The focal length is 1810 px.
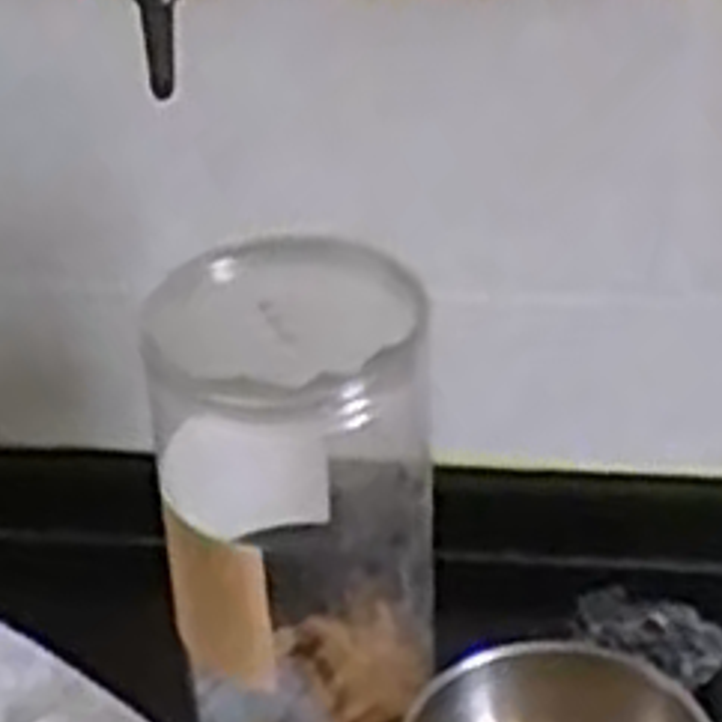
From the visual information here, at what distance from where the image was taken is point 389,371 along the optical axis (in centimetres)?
59.6

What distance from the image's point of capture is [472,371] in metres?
0.75

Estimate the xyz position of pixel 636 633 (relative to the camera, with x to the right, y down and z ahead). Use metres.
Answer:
(0.106, 0.106, 0.705)

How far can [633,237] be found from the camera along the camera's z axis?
71.9 centimetres

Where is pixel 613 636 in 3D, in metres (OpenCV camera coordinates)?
(0.097, 0.107, 0.706)

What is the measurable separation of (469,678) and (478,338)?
145 mm

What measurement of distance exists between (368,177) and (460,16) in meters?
0.08

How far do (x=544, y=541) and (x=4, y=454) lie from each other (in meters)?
0.25

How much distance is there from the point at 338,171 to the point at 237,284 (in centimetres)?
7.1

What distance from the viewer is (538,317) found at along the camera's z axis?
2.433 feet

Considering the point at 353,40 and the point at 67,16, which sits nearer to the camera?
the point at 353,40

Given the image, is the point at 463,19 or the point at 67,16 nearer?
the point at 463,19

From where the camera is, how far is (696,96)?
2.230 feet

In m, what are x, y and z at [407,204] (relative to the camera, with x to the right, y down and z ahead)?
(0.017, -0.060, 0.701)

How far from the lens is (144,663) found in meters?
0.81

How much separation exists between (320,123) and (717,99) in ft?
0.48

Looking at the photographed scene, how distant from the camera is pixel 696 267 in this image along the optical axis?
0.73 meters

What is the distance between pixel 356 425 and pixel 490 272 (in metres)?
0.15

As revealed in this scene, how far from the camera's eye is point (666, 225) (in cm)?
71.7

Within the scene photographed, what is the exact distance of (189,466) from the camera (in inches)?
26.67
